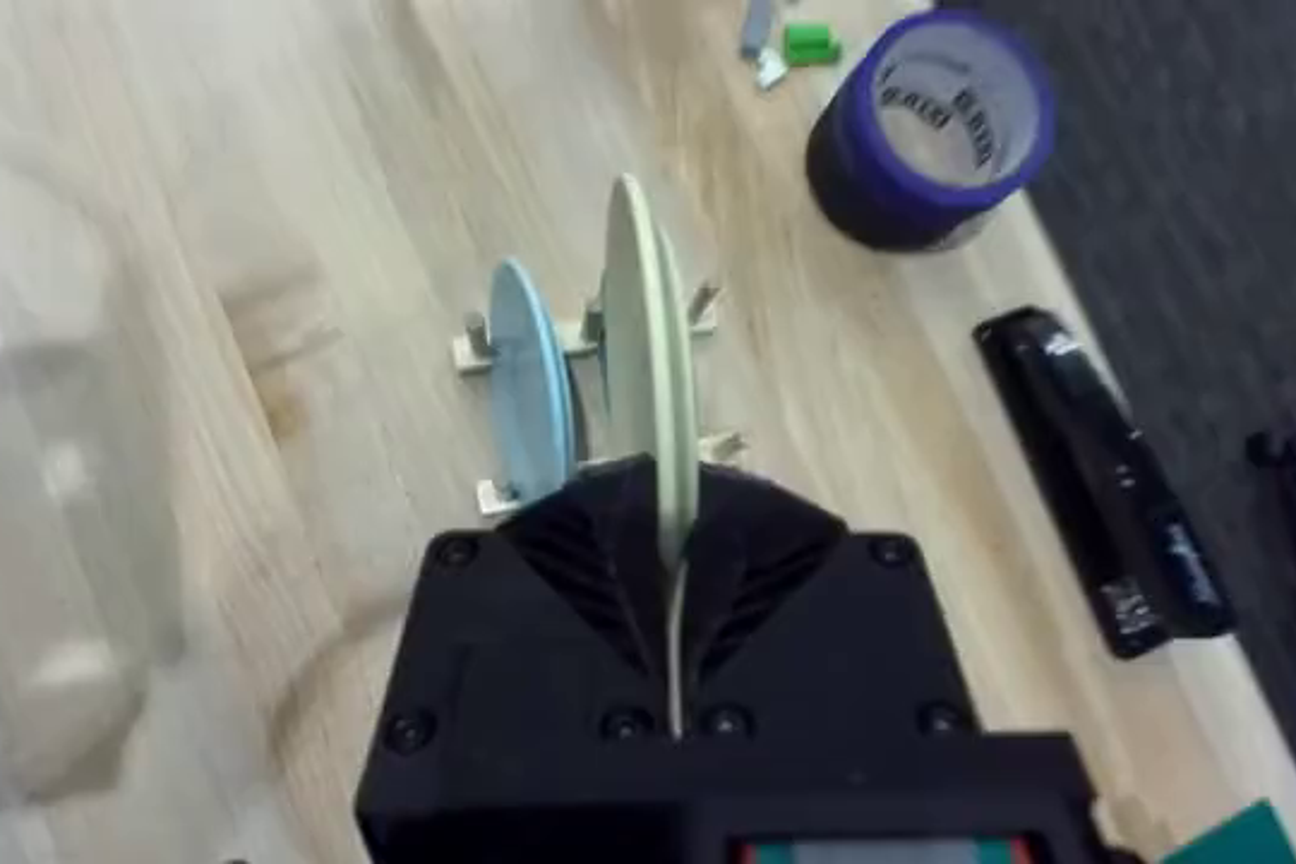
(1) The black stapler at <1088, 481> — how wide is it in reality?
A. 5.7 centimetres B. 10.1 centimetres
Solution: A
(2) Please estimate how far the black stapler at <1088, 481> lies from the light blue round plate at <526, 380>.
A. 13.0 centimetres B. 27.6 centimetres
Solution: B
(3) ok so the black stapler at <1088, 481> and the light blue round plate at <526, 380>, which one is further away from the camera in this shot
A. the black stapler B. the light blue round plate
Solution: A
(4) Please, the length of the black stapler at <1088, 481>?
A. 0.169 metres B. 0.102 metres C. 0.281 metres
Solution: A
